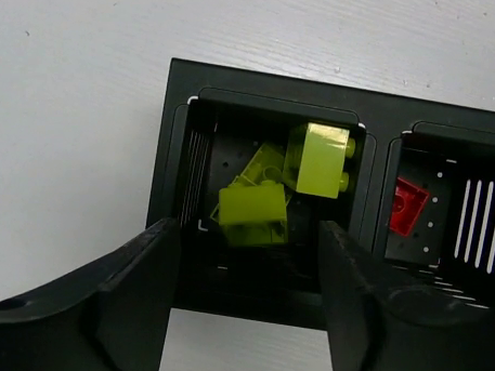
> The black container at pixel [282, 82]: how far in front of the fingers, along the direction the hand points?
6.6 cm
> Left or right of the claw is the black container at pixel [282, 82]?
right
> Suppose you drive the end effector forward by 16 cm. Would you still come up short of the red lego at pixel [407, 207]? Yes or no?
no
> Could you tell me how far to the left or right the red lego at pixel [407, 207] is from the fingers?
9.9 cm right
